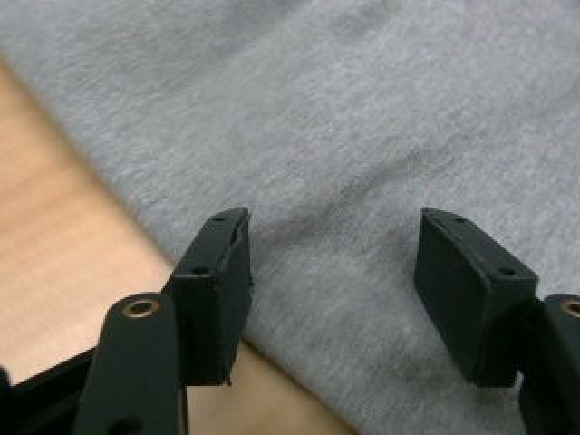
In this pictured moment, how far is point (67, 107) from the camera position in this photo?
0.122 metres

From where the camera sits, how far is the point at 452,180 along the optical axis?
0.108m

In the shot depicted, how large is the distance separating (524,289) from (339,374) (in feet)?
0.133

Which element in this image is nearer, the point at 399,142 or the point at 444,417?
the point at 444,417

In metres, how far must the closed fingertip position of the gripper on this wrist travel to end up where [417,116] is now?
0.047

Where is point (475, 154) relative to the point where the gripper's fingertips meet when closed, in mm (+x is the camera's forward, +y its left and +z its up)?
(0, -43, 26)

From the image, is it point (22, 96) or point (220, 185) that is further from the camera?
point (22, 96)

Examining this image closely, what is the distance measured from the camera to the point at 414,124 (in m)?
0.117

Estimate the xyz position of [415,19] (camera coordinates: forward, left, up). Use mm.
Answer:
(148, -48, 75)

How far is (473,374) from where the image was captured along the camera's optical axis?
7.0 cm

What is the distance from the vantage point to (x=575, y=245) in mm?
99

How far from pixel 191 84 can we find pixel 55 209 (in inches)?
2.26

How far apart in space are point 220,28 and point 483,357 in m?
0.130

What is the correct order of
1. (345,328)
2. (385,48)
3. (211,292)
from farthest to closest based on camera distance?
(385,48)
(345,328)
(211,292)

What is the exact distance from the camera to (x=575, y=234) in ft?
0.331

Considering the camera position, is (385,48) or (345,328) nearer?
(345,328)

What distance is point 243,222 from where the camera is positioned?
8.8 centimetres

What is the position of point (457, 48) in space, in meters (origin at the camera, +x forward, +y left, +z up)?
(0.139, -0.060, 0.060)

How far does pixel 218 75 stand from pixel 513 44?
0.356ft

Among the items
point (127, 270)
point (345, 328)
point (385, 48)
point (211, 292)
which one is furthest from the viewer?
point (385, 48)

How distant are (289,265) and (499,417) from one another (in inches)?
2.15

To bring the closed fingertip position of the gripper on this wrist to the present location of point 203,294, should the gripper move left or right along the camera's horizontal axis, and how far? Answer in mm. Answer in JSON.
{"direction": "left", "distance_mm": 26}

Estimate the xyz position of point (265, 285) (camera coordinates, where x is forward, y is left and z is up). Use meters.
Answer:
(0.094, 0.006, -0.016)

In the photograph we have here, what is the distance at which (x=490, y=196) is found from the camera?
10.5 cm

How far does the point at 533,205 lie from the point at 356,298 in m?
0.056

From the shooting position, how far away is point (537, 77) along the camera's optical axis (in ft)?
0.441

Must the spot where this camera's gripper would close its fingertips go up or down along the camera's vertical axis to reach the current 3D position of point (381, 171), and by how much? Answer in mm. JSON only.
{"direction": "up", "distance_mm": 20}
